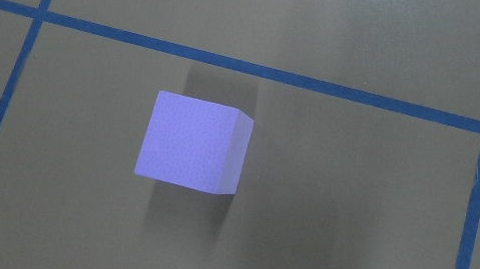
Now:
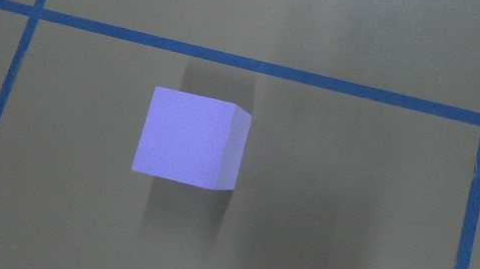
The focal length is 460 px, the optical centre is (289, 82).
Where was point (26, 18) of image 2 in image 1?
[30, 20]
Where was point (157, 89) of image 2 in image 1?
[160, 93]
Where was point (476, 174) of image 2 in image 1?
[476, 182]
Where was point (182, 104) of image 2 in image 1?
[185, 108]
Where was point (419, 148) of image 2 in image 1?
[420, 156]
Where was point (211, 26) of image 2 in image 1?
[214, 30]
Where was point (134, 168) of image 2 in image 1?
[136, 172]
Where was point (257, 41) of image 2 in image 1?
[261, 46]
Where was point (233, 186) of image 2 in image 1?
[234, 190]
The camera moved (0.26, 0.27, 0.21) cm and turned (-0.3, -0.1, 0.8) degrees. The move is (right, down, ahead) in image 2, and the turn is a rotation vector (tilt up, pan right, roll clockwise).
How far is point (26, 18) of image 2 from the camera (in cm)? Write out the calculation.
In image 1: (30, 20)
Lens distortion: small
Without the rotation = (30, 20) rotated by (0.3, 0.1, -0.8) degrees = (30, 21)
Disparity in x = 30 - 26 = 4 px, too small to triangulate
Depth: about 41.9 cm
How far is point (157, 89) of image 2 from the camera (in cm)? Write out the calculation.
In image 1: (160, 93)
Lens distortion: small
Without the rotation = (160, 93) rotated by (0.3, 0.1, -0.8) degrees = (161, 92)
Disparity in x = 161 - 157 = 4 px, too small to triangulate
Depth: about 32.9 cm
